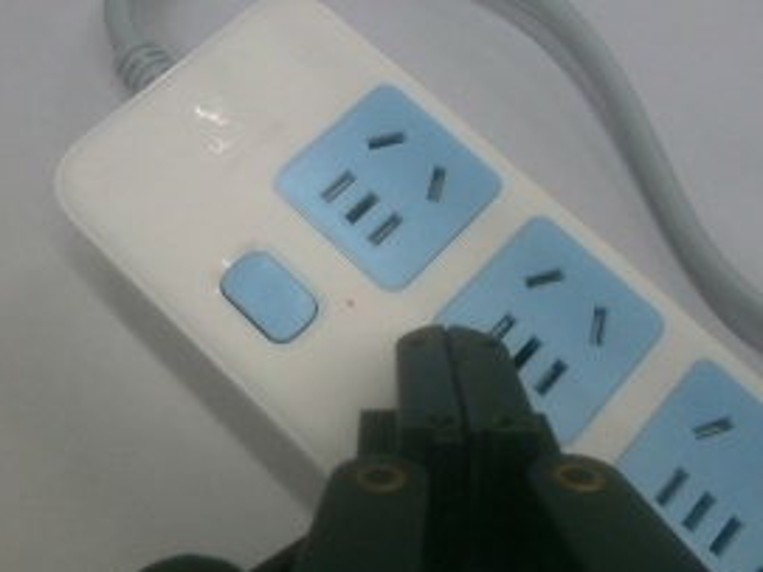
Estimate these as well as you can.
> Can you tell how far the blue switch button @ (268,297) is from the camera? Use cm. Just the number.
11.3
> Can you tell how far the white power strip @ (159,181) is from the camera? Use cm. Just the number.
11.7
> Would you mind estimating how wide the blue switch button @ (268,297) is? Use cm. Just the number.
1.1
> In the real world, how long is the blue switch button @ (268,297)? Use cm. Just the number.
1.8
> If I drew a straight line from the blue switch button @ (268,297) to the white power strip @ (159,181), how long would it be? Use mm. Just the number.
32
